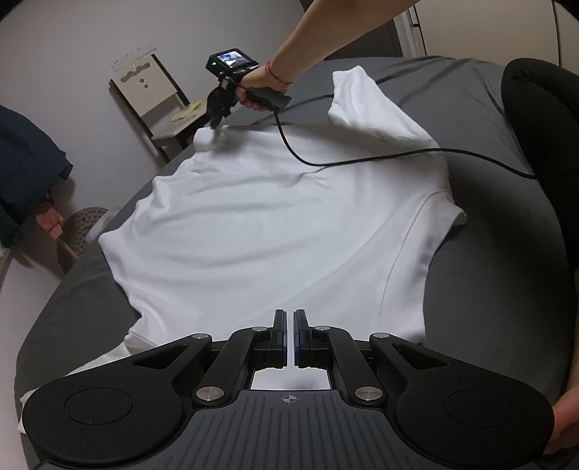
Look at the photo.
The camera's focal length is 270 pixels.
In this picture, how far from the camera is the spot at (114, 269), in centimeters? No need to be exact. 41 centimetres.
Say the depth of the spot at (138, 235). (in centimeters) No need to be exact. 45 centimetres.
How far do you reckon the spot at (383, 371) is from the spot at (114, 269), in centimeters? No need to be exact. 47 centimetres.
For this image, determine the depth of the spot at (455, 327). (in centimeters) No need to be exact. 19 centimetres.
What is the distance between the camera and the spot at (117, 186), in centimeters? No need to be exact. 158 centimetres.
